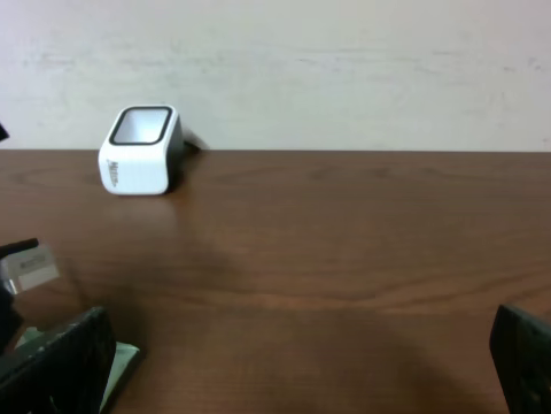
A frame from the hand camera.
The spot at 331,344 from the spot at 400,315, distance?
[A] 6.7 centimetres
[B] 2.6 centimetres
[C] 4.2 centimetres
[D] 10.8 centimetres
A
how far is it the spot at 549,131 to the spot at 142,296
[A] 13.9 centimetres
[B] 6.6 centimetres
[C] 29.7 centimetres
[D] 63.2 centimetres
D
From this vantage point, how far off is the spot at 549,131?
[A] 30.0 centimetres
[B] 106.1 centimetres
[C] 56.4 centimetres
[D] 16.0 centimetres
C
